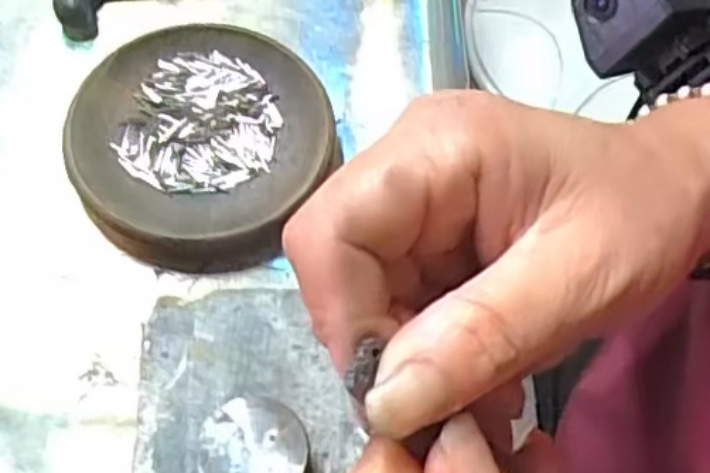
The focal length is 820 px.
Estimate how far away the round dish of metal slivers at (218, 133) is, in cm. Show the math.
Opposite edges: (61, 149), (342, 149)
True size ≈ 12.4 cm
Size in the image = 342 − 61 = 281 px
Distance from the camera = focal length × true size ÷ size in the image = 820 × 12.4 ÷ 281 = 36.2 cm
